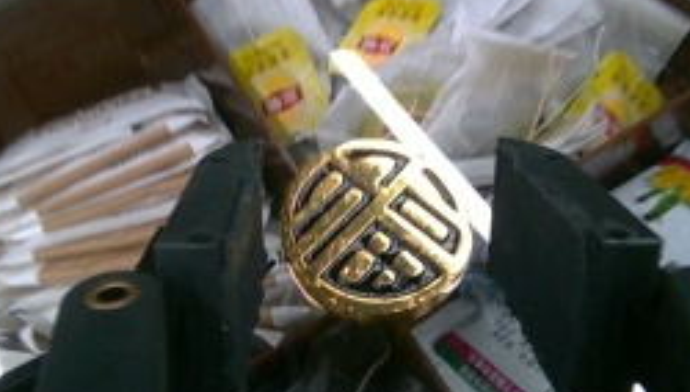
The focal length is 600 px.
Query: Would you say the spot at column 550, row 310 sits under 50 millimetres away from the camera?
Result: nope
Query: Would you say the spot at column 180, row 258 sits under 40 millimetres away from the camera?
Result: nope
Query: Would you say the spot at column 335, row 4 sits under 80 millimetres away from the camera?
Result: nope
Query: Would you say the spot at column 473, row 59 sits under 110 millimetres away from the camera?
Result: nope
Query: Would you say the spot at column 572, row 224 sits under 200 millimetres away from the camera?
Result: yep
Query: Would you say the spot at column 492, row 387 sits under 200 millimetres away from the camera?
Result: yep
